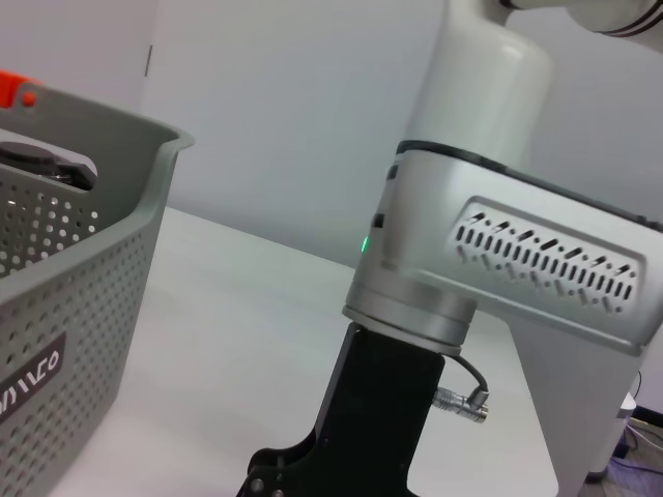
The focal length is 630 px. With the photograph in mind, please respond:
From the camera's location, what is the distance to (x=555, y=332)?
912 mm

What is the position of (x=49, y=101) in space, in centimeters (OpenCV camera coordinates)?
(-18.5, -10.1, 42.8)

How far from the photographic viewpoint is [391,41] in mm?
852

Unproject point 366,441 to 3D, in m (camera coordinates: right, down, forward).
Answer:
(0.019, 0.088, 0.294)

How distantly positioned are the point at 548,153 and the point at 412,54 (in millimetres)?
226

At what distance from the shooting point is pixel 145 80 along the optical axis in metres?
0.899

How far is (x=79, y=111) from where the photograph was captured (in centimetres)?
42.7

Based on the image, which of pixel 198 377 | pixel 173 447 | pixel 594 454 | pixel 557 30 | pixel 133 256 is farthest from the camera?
pixel 594 454

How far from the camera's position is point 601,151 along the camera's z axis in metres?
0.842

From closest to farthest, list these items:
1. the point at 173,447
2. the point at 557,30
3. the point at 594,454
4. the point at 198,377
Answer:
the point at 173,447 < the point at 198,377 < the point at 557,30 < the point at 594,454

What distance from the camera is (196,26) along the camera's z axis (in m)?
0.876

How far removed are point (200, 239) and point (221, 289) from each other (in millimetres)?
156

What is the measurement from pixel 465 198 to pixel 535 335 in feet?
2.339

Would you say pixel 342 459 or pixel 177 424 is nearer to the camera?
pixel 342 459

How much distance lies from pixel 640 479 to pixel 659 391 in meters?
0.617

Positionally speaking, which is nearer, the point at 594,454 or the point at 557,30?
the point at 557,30

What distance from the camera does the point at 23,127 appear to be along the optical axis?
0.433 m

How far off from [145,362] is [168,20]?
0.550m

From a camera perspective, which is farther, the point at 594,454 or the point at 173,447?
the point at 594,454

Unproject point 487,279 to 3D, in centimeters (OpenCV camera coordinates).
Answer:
(6.9, 1.1, 26.7)

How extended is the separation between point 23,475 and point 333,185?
0.670m

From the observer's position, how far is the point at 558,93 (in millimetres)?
832

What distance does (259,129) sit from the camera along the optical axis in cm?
90.9
